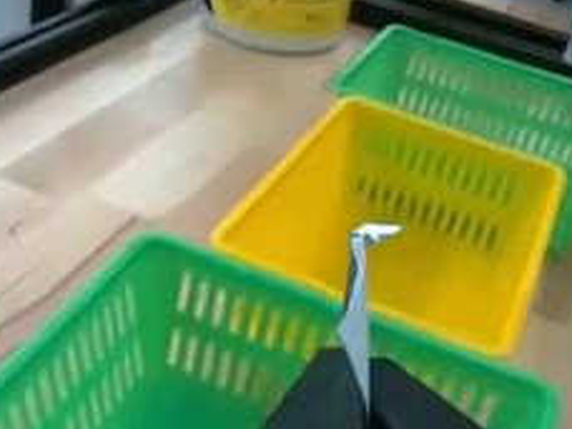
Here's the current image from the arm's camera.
Tell me which of the point at (31, 239) and the point at (289, 357) is more distant from the lens. The point at (31, 239)
the depth at the point at (548, 420)? Spell it out. Twenty-four centimetres
I'd like to know how much farther the point at (467, 84) is than the point at (247, 232) from where the camera is. Spell it out. Eighteen centimetres
In this photo, does the point at (33, 319) lie less than 20 centimetres from the point the shot was taken from? Answer yes or no. No
Is the separation between the point at (232, 362) and the camera under 21 centimetres? Answer yes or no. No
